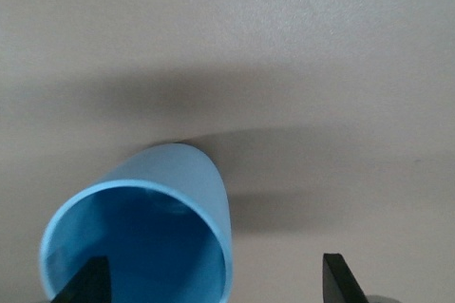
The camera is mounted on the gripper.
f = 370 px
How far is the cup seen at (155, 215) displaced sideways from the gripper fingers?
4.4 centimetres left
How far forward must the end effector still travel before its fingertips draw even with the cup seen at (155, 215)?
about 7.5 centimetres
